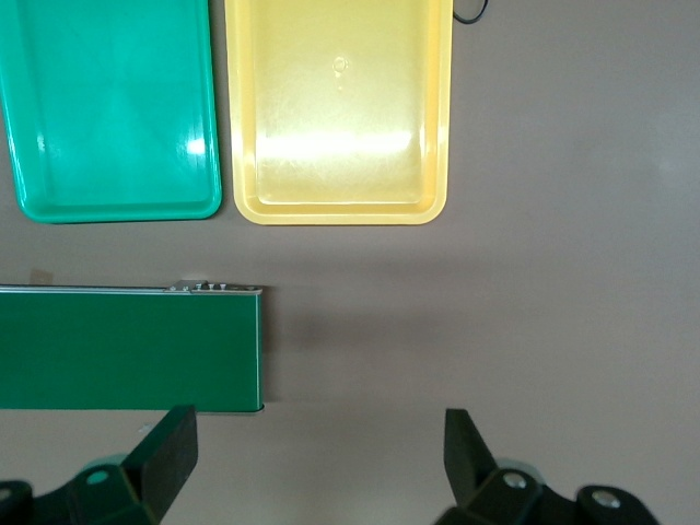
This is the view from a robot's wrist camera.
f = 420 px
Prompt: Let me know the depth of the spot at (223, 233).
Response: 556 mm

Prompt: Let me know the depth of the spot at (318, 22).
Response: 515 mm

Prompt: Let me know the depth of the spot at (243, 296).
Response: 506 mm

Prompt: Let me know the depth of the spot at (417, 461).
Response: 619 mm

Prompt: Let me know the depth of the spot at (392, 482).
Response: 625 mm

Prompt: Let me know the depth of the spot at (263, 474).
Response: 617 mm

